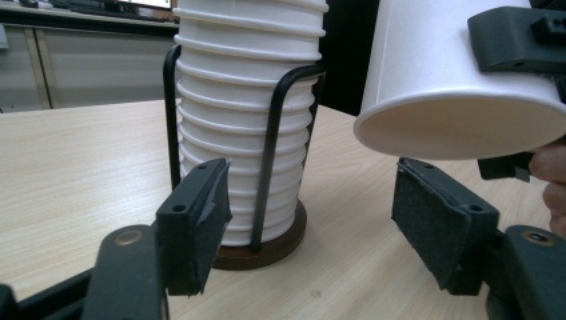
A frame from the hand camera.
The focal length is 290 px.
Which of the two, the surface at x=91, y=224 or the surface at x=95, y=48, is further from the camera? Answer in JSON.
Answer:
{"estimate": "surface at x=95, y=48"}
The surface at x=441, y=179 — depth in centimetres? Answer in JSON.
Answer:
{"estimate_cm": 8.4}
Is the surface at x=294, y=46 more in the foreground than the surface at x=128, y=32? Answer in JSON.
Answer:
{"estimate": true}
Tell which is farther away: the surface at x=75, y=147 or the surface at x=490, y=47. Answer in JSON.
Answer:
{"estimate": "surface at x=75, y=147"}
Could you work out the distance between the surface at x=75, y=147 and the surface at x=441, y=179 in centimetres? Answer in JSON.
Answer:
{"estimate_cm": 35.9}
